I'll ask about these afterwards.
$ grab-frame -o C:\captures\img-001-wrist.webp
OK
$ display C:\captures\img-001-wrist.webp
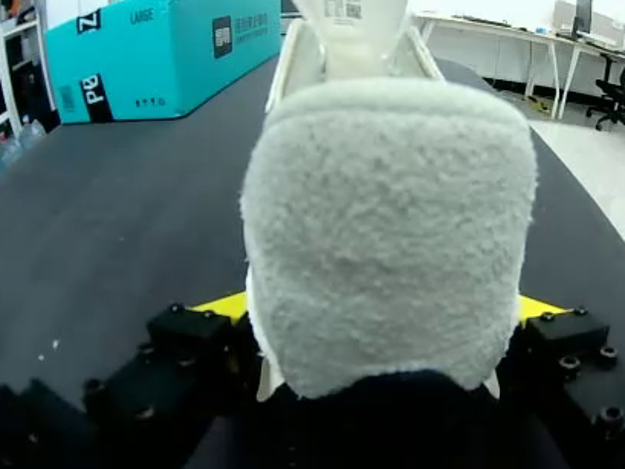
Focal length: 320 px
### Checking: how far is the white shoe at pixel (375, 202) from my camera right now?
52 mm.

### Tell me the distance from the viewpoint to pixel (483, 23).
1835 mm.

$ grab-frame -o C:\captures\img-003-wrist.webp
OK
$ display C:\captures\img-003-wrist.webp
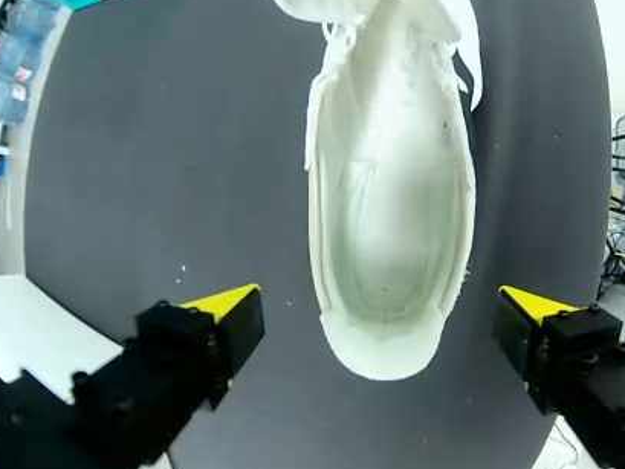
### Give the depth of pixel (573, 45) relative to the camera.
169 mm.

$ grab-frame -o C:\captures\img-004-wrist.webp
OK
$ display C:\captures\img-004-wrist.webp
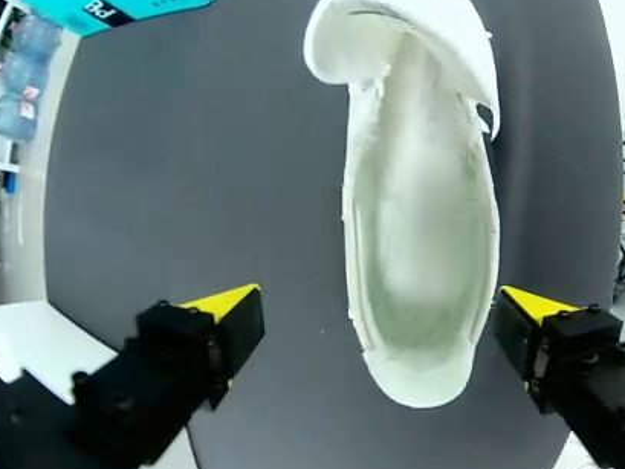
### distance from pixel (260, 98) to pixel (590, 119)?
288 mm.

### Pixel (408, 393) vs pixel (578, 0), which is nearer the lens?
Pixel (408, 393).

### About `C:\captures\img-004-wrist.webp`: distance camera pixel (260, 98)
256 mm.

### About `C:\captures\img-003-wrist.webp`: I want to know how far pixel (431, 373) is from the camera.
224 mm.

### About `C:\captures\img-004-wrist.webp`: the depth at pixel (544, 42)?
184 mm.

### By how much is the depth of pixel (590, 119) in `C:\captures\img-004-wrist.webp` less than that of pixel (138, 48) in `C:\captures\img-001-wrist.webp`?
113 mm.

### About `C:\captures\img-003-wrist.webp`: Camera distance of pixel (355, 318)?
146 mm.

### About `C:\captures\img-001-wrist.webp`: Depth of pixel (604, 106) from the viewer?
2187 mm.

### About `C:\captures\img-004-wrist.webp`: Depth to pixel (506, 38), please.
194 mm.

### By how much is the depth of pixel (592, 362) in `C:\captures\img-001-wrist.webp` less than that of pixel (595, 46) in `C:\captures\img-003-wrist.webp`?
112 mm.

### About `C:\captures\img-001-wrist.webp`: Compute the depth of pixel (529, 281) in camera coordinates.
143 mm.

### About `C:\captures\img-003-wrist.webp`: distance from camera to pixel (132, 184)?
276 mm.

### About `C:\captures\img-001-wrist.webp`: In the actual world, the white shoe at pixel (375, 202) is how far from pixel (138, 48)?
385 mm.

